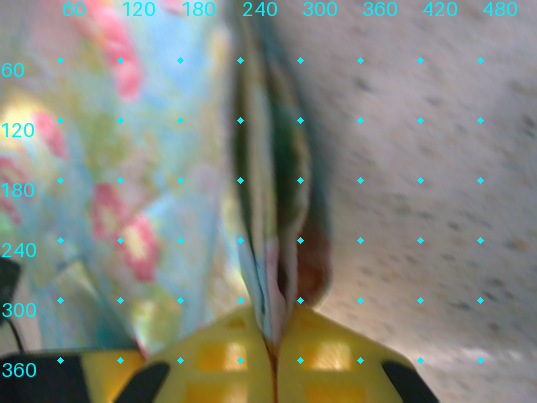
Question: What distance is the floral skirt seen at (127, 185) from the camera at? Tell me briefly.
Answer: Maybe 6.9 in.

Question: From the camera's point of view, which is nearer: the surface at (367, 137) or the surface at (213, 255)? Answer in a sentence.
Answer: It looks like the surface at (367, 137) is nearer.

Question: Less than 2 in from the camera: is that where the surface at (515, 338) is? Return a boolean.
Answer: False

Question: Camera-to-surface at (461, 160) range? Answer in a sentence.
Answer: That's 3.3 in.

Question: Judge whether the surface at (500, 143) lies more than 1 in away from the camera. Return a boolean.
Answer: True

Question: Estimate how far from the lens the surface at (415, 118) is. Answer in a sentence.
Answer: I'd say 3.5 in.

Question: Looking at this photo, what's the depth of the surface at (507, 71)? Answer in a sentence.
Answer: Its depth is about 2.9 in.

